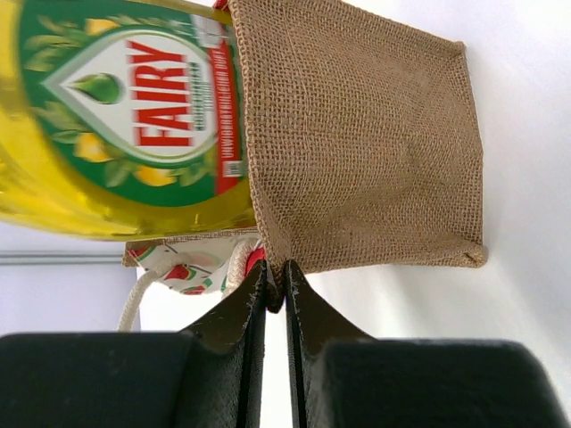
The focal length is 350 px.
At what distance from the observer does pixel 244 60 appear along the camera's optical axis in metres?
0.13

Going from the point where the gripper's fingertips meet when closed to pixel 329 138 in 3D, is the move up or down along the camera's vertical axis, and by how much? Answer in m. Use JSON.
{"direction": "up", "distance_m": 0.054}

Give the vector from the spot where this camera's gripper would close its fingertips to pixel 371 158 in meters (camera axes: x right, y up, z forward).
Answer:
(0.044, 0.048, 0.014)

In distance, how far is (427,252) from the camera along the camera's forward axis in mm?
183

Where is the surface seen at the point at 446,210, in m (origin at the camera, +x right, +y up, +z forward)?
(0.090, 0.004, 0.194)

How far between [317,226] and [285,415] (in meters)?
0.27

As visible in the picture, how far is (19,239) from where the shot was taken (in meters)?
0.87

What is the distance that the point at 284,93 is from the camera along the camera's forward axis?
0.460 feet

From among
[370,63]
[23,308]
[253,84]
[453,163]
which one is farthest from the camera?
[23,308]

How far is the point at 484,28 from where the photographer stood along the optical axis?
0.20 metres

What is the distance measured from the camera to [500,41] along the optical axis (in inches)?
7.70

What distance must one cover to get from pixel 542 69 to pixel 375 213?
115 mm

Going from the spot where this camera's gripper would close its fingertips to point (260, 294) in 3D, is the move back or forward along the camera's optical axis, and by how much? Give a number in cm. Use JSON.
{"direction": "back", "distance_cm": 3.9}

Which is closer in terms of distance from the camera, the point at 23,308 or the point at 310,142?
the point at 310,142

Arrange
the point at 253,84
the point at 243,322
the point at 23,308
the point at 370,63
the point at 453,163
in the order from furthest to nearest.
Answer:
the point at 23,308 > the point at 453,163 > the point at 370,63 > the point at 253,84 > the point at 243,322

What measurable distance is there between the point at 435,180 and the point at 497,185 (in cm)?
3.6

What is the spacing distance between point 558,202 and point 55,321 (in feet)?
3.50

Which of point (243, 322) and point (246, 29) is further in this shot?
point (246, 29)

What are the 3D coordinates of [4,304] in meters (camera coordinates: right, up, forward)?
(-0.698, -0.217, 0.859)

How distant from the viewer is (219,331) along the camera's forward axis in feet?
0.25

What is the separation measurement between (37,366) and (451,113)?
216 mm

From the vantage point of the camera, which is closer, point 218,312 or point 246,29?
point 218,312

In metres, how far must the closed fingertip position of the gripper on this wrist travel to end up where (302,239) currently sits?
0.02

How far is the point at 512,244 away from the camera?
18.4 cm

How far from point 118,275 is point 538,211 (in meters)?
1.08

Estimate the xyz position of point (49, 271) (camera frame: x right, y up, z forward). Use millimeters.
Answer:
(-648, -149, 949)

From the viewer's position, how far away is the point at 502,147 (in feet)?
0.63
